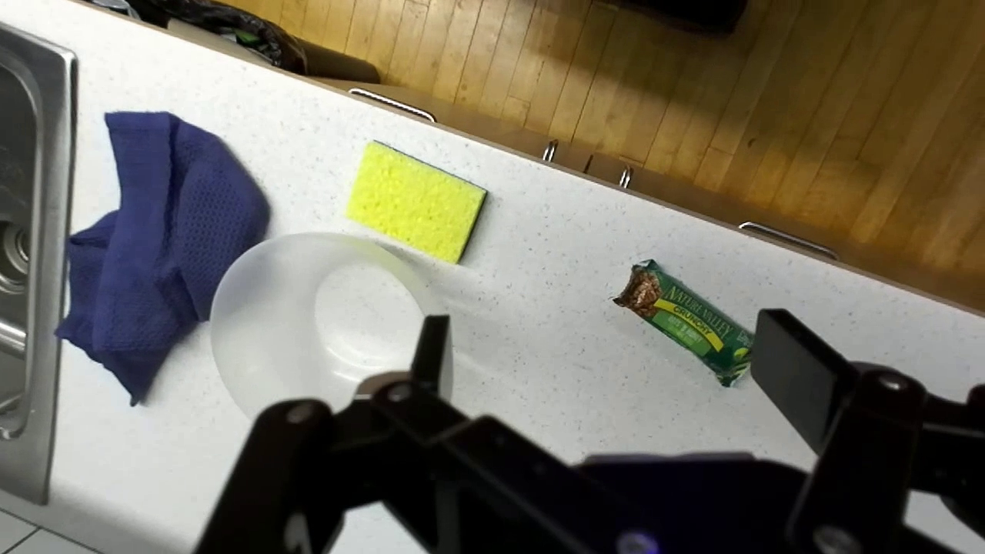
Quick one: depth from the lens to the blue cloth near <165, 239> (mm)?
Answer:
512 millimeters.
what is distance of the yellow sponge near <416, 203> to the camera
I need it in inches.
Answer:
19.3 inches.
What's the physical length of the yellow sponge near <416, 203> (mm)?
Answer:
113 millimeters.
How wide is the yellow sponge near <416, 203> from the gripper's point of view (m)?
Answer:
0.074 meters.
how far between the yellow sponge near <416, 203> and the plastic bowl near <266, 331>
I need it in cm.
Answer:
18.8 centimeters.
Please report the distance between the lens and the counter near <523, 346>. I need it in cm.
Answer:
52.3 centimeters.
